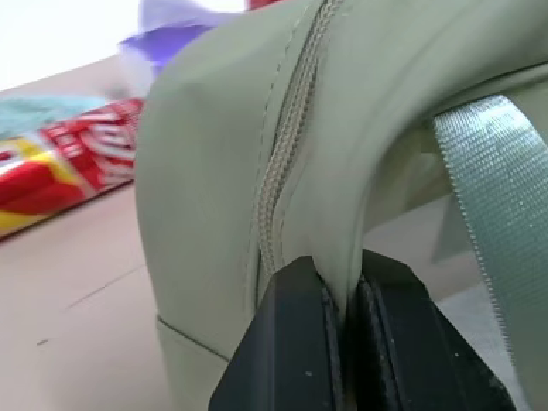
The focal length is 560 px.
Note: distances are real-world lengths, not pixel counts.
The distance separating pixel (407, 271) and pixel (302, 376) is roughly 0.034 m.
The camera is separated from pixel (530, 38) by 0.102 m.
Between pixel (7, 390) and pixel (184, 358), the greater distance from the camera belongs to pixel (7, 390).
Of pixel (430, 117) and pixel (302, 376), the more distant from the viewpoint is pixel (430, 117).
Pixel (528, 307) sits 0.100 m from the camera.
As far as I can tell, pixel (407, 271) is 0.090 m from the camera.
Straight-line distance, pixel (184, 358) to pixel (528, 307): 0.102 m.
